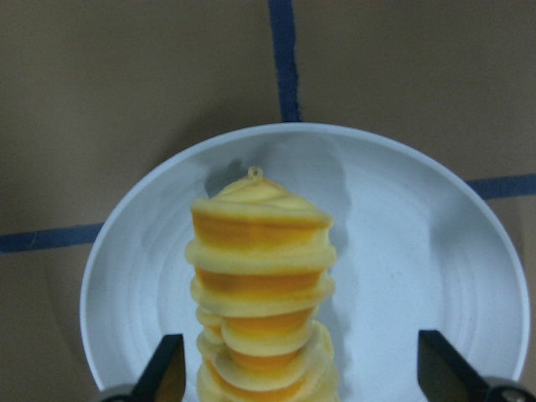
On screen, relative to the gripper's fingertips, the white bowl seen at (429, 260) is higher.
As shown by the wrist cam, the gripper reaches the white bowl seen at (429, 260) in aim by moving up.
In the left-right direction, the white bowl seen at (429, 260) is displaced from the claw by 0.064 m right.
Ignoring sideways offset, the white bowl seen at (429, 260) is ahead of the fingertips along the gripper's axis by 0.028 m.
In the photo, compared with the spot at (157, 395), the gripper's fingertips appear higher.
